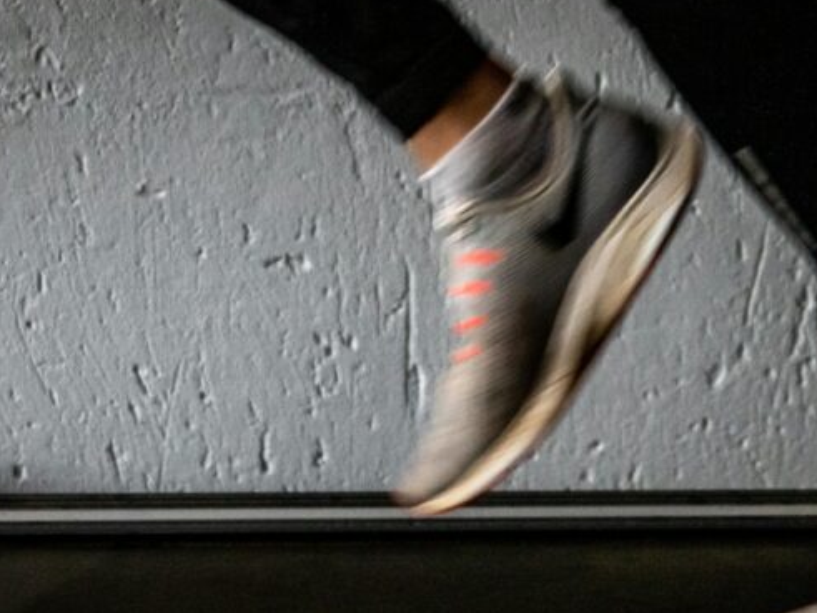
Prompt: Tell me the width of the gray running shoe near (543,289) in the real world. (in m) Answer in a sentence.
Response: I'd estimate 0.12 m.

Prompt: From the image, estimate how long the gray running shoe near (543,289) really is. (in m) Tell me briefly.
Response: Estimated 0.26 m.

